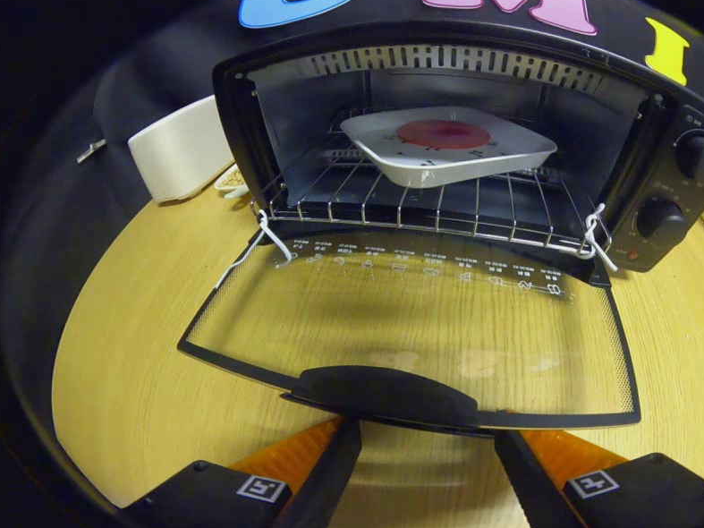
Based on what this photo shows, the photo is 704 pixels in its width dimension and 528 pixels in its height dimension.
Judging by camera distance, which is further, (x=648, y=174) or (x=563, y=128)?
(x=563, y=128)

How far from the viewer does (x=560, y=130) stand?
209 millimetres

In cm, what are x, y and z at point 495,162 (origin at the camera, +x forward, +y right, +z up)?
(17.0, 9.0, 8.2)

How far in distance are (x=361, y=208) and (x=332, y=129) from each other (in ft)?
0.505

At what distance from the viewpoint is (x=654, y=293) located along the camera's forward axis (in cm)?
15.4

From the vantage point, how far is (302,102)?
21.3 centimetres

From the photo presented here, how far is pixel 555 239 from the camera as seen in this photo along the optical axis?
0.152 metres

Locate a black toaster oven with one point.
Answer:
[674,180]

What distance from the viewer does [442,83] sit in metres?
0.253

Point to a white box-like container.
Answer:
[180,151]

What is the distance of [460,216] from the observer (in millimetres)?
176

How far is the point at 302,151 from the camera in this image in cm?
23.8

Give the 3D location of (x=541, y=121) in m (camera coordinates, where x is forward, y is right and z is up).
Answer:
(0.238, 0.189, 0.193)

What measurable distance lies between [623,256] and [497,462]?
0.653ft

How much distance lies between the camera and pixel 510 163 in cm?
17.3

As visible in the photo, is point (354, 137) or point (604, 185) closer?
point (604, 185)

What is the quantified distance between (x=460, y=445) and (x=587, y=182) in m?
0.224

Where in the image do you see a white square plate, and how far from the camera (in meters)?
(448, 149), 0.190 meters

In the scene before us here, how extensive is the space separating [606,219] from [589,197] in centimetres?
2.3

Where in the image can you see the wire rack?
(405, 202)

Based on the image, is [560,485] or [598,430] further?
[598,430]
